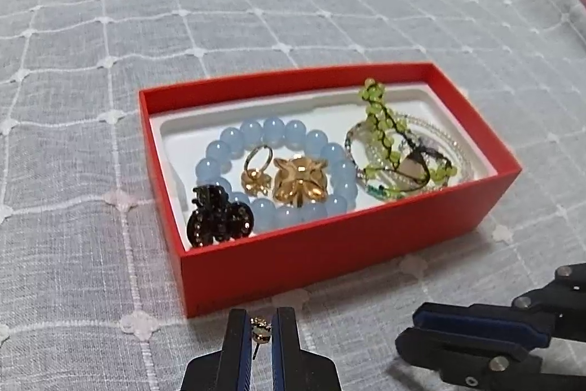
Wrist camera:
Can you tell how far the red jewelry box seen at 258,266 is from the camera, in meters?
~0.164 m
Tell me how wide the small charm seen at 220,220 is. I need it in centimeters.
~2.3 cm
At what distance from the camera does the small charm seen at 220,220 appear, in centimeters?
~15.4 cm
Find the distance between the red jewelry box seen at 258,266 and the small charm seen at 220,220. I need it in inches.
~1.0 in
